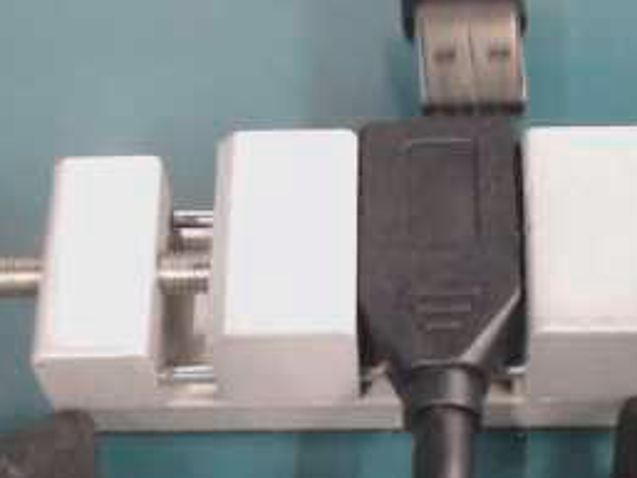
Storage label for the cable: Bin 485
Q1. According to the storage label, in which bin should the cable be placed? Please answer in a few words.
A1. Bin 485

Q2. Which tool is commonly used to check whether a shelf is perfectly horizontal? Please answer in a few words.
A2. A spirit level

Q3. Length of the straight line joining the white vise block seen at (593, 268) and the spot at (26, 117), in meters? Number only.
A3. 0.071

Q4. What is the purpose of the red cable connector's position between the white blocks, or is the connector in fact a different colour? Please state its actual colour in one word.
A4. Black

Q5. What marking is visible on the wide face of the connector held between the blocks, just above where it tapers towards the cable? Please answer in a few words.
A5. Short parallel horizontal lines

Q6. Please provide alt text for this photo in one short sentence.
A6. A black cable connector is held between white blocks on a teal surface, with a metal USB plug nearby.

